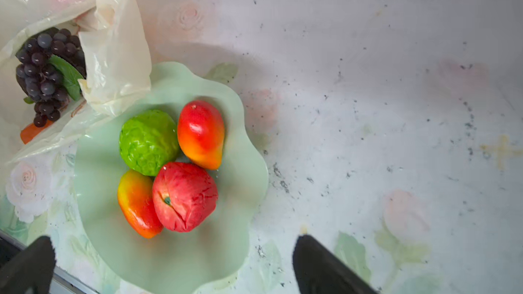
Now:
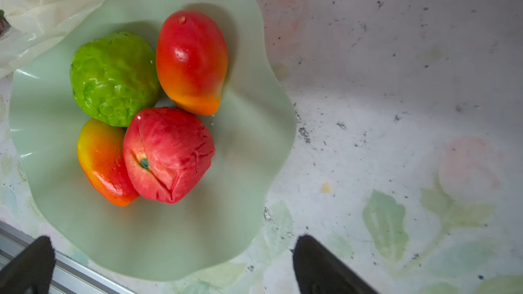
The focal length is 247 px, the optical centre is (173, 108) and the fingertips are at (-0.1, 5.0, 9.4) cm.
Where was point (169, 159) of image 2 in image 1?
[184, 196]
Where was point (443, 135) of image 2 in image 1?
[382, 189]
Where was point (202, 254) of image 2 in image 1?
[207, 273]
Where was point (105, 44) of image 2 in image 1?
[145, 118]
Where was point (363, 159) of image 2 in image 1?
[329, 206]
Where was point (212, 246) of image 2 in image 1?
[215, 266]
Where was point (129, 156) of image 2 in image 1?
[156, 195]
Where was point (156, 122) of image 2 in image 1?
[176, 170]
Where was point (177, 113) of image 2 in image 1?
[191, 166]
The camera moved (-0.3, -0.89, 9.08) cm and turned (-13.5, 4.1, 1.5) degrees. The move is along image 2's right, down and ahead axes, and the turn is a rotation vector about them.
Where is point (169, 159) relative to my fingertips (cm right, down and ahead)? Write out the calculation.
Same point in image 1: (184, 196)
Lens distortion: small, but non-square pixels can throw off triangulation
Depth by eye ≈ 16.6 cm
Right of the camera ≈ -0.3 cm
Down from the camera ≈ 3.2 cm
From the fingertips = (right, down, depth) - fingertips = (-0.3, 3.2, 16.6) - (-0.1, 5.0, 9.4) = (-0.2, -1.8, 7.2) cm
Would the fingertips close on that exact spot? no
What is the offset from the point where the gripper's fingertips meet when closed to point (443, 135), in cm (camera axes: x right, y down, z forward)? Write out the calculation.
Same point in image 1: (382, 189)
Lens distortion: small
Without the rotation = (382, 189) rotated by (13.5, -4.1, -1.5) degrees = (347, 121)
Disparity in x = 347 - 443 = -96 px
Pixels from centre = 347 - 173 = 174 px
Depth = (focal length · move right - pixels from centre · move ahead) / disparity = (247 · (-0.3) - 174 · 9.08) / (-96) = (-74.1 - 1579.92) / (-96) = -1654.02 / (-96) = 17.2 cm
Right of the camera ≈ 18.8 cm
Down from the camera ≈ 1.7 cm
From the fingertips = (right, down, depth) - fingertips = (18.8, 1.7, 17.2) - (-0.1, 5.0, 9.4) = (18.9, -3.3, 7.8) cm
Would the fingertips close on that exact spot? no
